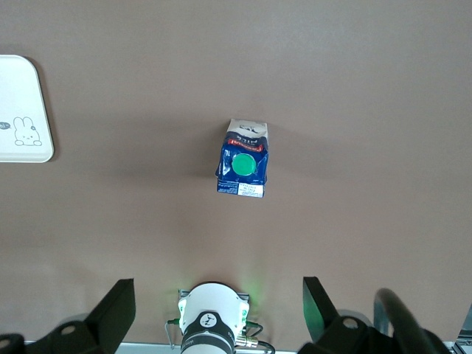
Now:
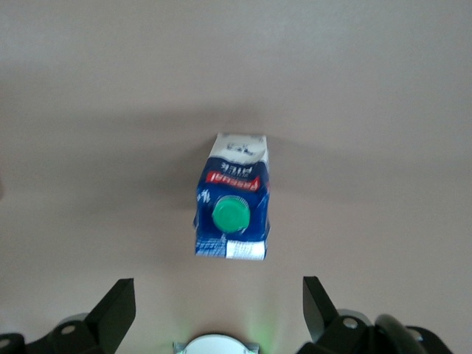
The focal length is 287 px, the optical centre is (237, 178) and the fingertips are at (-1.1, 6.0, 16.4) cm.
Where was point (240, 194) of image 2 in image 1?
[249, 153]
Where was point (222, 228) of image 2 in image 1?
[237, 172]
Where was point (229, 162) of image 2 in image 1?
[242, 136]
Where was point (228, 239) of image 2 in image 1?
[239, 182]
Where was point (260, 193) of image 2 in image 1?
[263, 153]
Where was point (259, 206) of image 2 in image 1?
[262, 161]
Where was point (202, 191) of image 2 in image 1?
[225, 149]
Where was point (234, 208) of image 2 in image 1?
[245, 161]
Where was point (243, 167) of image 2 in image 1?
[251, 139]
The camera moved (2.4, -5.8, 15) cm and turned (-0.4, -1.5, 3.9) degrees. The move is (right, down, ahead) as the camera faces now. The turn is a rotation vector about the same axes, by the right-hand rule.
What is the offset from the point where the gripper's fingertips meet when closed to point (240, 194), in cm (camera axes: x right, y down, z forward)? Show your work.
Match in image 1: (249, 153)
Lens distortion: small
Corrected for the turn = (249, 153) rotated by (0.4, 1.5, -3.9) degrees = (255, 150)
Parallax in y = 150 - 194 = -44 px
Pixels from centre = 150 - 178 = -28 px
Depth = (focal length * move down - pixels from centre * move ahead) / parallax = (287 * (-5.8) - (-28) * 15) / (-44) = (-1664.6 - (-420)) / (-44) = -1244.6 / (-44) = 28.3 cm
Right of the camera = (x - centre x) * depth / focal length = (240 - 237) * 28.3 / 287 = 0.3 cm
Down from the camera = (y - centre y) * depth / focal length = (194 - 178) * 28.3 / 287 = 1.6 cm
Offset = (right, down, depth) - fingertips = (0.3, 1.6, 28.3) - (-1.1, 6.0, 16.4) = (1.4, -4.4, 11.9) cm
Between the fingers? no
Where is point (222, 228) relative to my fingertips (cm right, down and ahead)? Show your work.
Match in image 1: (237, 172)
Lens distortion: small
Corrected for the turn = (237, 172) rotated by (0.4, 1.5, -3.9) degrees = (244, 170)
Parallax in y = 170 - 228 = -58 px
Pixels from centre = 170 - 178 = -8 px
Depth = (focal length * move down - pixels from centre * move ahead) / parallax = (287 * (-5.8) - (-8) * 15) / (-58) = (-1664.6 - (-120)) / (-58) = -1544.6 / (-58) = 26.6 cm
Right of the camera = (x - centre x) * depth / focal length = (222 - 237) * 26.6 / 287 = -1.4 cm
Down from the camera = (y - centre y) * depth / focal length = (228 - 178) * 26.6 / 287 = 4.6 cm
Offset = (right, down, depth) - fingertips = (-1.4, 4.6, 26.6) - (-1.1, 6.0, 16.4) = (-0.3, -1.4, 10.2) cm
Between the fingers? no
